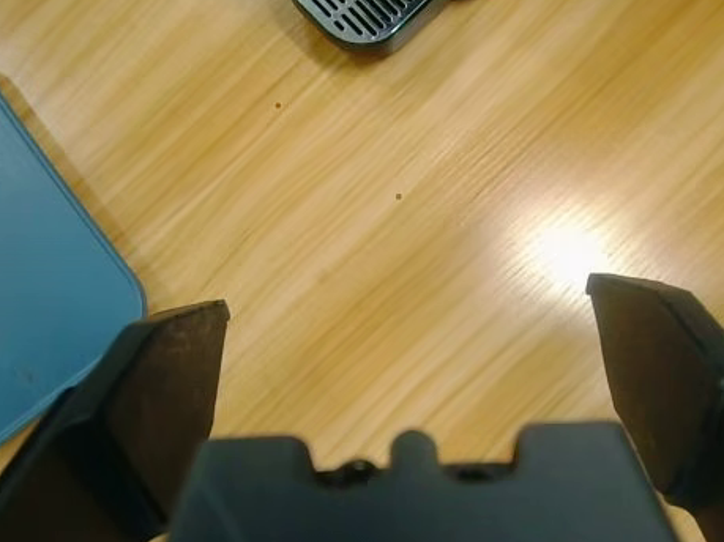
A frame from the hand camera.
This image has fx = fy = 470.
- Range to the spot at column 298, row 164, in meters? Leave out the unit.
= 0.321
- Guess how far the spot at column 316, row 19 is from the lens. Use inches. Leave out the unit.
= 12.1
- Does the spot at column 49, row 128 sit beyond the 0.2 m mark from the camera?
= yes
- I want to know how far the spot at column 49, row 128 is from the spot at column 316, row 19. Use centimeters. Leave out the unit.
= 18.7
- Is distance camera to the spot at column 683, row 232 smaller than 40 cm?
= yes
